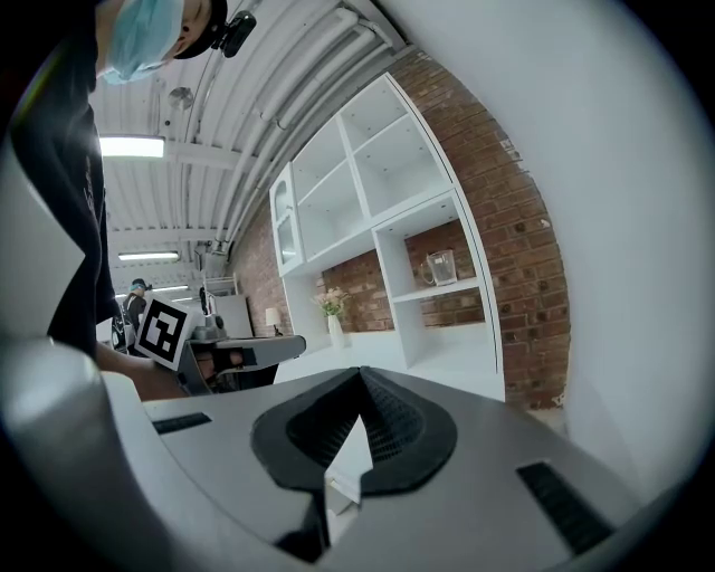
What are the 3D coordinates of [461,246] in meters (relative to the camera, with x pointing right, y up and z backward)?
(0.438, 0.160, -0.645)

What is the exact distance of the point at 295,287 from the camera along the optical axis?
3.470 feet

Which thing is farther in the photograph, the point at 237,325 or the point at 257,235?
the point at 237,325

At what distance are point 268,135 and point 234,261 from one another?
2.847 m

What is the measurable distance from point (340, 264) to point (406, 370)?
78.4cm

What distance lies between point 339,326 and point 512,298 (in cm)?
89.0

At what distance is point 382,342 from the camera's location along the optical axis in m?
0.852

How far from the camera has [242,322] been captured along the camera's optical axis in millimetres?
2521

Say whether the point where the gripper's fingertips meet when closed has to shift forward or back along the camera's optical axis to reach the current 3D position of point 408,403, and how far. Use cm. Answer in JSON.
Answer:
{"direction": "back", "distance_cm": 4.4}

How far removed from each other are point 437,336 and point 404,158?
2.604 ft

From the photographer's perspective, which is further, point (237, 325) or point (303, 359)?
point (237, 325)

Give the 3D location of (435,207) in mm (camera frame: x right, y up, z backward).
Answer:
(225, 226, -448)

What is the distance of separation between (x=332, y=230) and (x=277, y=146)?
56.55 inches

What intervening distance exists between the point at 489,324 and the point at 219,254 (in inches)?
169.09

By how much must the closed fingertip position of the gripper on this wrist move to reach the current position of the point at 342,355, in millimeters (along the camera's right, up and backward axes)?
(-81, -334, -758)

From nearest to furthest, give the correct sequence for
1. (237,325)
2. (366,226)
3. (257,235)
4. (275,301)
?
1. (366,226)
2. (275,301)
3. (257,235)
4. (237,325)

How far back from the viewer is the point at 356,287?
41.02 inches

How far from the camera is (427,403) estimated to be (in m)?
0.061

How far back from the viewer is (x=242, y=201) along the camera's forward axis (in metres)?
1.817

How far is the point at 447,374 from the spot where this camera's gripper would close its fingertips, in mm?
470

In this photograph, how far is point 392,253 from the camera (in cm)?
61.3

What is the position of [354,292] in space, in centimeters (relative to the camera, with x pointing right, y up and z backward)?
(-2.5, -5.2, -105.7)

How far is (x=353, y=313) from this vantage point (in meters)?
1.082

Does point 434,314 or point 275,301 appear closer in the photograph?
point 434,314

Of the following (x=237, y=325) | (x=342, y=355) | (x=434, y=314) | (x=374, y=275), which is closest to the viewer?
(x=434, y=314)

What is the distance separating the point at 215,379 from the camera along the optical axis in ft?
0.405

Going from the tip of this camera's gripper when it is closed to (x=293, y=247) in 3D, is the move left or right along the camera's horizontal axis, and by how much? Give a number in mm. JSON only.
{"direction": "left", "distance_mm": 350}
